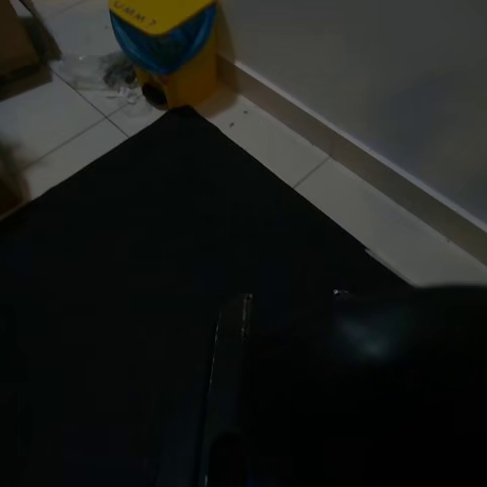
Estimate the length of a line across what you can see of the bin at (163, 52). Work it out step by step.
Actual size: about 24.0 cm
Endpoints: (126, 55), (218, 50)
Size in the image = sqrt((218 - 126)^2 + (55 - 50)^2) = 92 px
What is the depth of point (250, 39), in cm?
102.1
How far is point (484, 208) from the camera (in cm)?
83.6
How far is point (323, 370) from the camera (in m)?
0.09
